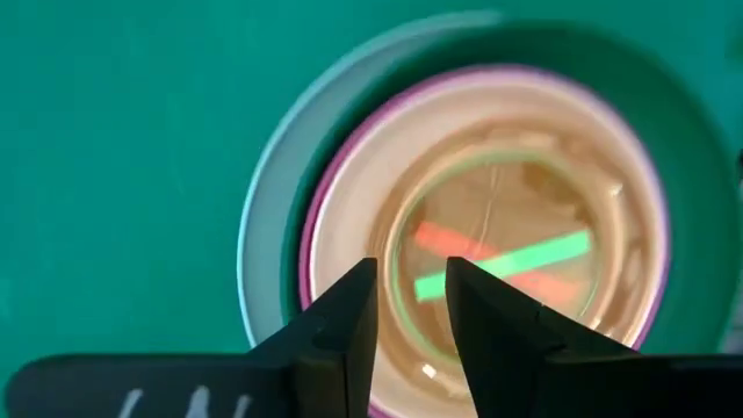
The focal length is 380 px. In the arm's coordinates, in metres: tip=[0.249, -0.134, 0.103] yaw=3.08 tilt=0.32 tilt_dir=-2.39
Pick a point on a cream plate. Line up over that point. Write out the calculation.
Cream plate: pixel (347, 221)
Where the gripper would land: (362, 234)
Offset right in the image: about -0.007 m
Offset up in the image: about 0.007 m
Image right, in the arm's axes = (cos(yaw), sin(yaw)) = (cos(3.08), sin(3.08)) = (-0.998, 0.062)
Image up, in the arm's axes = (-sin(yaw), cos(yaw)) = (-0.062, -0.998)
Move = offset right * image right + offset up * image up = -0.007 * (-0.998, 0.062) + 0.007 * (-0.062, -0.998) = (0.007, -0.007) m
New position = tip + move = (0.249, -0.134) + (0.007, -0.007) = (0.256, -0.141) m
Distance to move = sqrt(0.007^2 + (-0.007)^2) = 0.010 m
Already lined up (within 0.02 m)? 0.010 < 0.02, so yes
